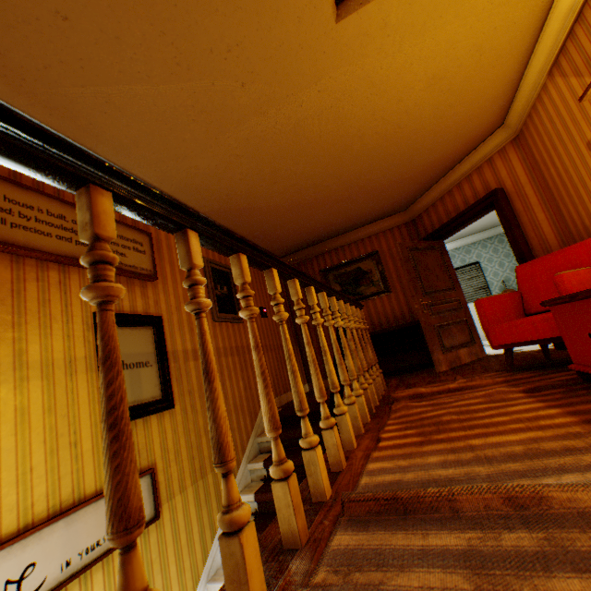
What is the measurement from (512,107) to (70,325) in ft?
18.3

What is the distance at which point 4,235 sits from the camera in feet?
7.00

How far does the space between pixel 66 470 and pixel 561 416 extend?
3.23 meters

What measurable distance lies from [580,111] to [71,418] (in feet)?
17.5

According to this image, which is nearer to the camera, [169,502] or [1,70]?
[1,70]

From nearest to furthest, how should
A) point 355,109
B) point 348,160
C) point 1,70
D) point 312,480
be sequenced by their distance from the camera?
point 312,480 < point 1,70 < point 355,109 < point 348,160

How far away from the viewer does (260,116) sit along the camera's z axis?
10.2 ft

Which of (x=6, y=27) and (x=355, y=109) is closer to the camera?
(x=6, y=27)

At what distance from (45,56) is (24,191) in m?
0.99

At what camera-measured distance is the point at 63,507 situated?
2.05 meters

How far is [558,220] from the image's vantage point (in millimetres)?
3869

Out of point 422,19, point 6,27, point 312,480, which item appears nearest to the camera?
point 312,480

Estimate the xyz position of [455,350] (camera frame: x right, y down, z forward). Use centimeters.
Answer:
(269, 92, 496)

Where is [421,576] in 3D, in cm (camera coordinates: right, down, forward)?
(34, 75, 79)

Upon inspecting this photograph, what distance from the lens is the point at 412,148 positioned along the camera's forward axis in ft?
14.0

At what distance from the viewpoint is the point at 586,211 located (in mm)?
3291

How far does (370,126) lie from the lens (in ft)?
12.0

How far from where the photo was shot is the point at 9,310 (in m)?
2.11

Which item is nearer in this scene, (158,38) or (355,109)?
(158,38)

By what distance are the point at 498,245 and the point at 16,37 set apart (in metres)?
10.8

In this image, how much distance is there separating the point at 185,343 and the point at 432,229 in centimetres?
500

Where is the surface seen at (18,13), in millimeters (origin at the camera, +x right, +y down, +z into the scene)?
(-1782, -1818, 1904)

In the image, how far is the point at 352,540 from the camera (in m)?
1.02
